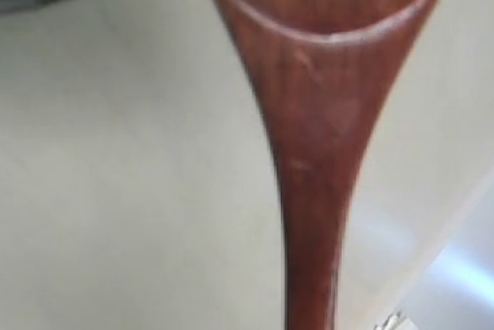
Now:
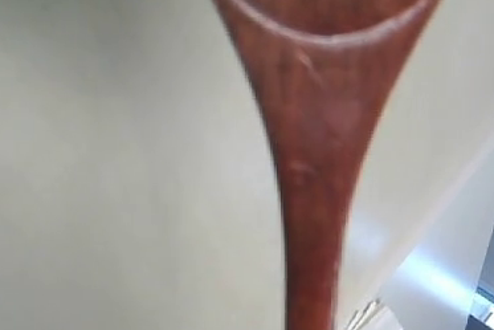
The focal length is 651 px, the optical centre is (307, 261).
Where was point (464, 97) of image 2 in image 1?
[475, 106]
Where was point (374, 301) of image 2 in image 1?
[394, 314]
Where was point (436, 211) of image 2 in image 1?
[457, 220]
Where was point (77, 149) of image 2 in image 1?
[48, 184]
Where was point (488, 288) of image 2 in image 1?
out of view
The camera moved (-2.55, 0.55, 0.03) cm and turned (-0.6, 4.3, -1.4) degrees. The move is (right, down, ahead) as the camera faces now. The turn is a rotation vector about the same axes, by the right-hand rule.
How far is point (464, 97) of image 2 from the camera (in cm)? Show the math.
Same point in image 1: (475, 106)
Lens distortion: small
Corrected for the turn = (475, 106) rotated by (0.6, -4.3, 1.4) degrees = (428, 105)
Disparity in x = 428 − 464 = -36 px
Pixels from centre = 428 − 307 = 121 px
Depth = (focal length × move right − pixels from centre × move ahead) / disparity = (651 × (-2.55) − 121 × 0.03) / (-36) = (-1660.05 − 3.63) / (-36) = -1663.68 / (-36) = 46.2 cm
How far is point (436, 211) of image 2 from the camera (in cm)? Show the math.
Same point in image 1: (457, 220)
Lens distortion: small
Corrected for the turn = (457, 220) rotated by (0.6, -4.3, 1.4) degrees = (407, 217)
Disparity in x = 407 − 436 = -29 px
Pixels from centre = 407 − 307 = 100 px
Depth = (focal length × move right − pixels from centre × move ahead) / disparity = (651 × (-2.55) − 100 × 0.03) / (-29) = (-1660.05 − 3) / (-29) = -1663.05 / (-29) = 57.3 cm
